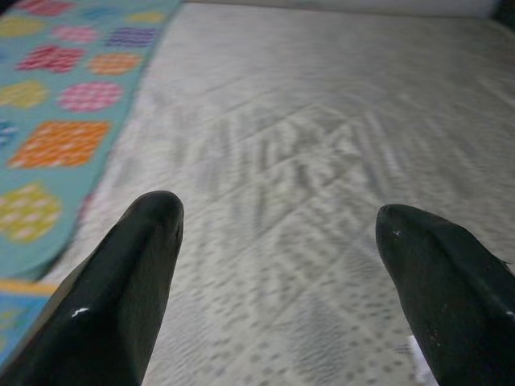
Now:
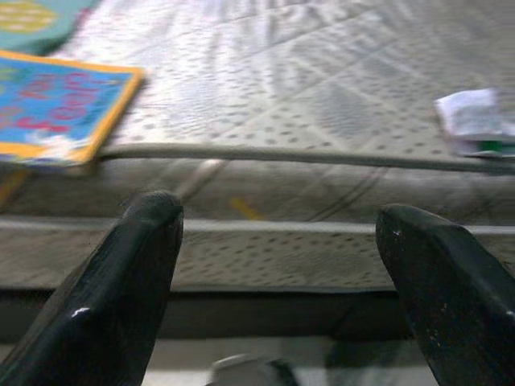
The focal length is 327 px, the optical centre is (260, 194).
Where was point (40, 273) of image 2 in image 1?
out of view
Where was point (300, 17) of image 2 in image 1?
[289, 185]
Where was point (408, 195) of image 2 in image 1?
out of view
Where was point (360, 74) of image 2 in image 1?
[341, 278]
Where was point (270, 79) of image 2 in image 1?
[254, 294]
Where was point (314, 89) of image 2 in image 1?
[294, 308]
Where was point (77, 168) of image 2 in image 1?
out of view
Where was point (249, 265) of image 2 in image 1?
out of view
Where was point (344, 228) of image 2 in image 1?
out of view
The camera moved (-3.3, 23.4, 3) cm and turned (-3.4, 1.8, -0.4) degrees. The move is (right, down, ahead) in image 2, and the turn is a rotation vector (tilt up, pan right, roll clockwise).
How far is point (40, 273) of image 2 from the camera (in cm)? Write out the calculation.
Same point in image 1: out of view, so can't triangulate
Estimated depth ~ 35.8 cm
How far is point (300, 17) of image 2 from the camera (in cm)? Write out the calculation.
Same point in image 1: (289, 185)
Lens distortion: small
Corrected for the turn = (289, 185) rotated by (3.4, -1.8, 0.4) degrees = (279, 166)
Parallax in y = 166 - 17 = 149 px
Pixels from centre = 166 - 194 = -28 px
Depth = (focal length * move down - pixels from centre * move ahead) / parallax = (327 * 23.4 - (-28) * 3) / 149 = (7651.8 - (-84)) / 149 = 7735.8 / 149 = 51.9 cm
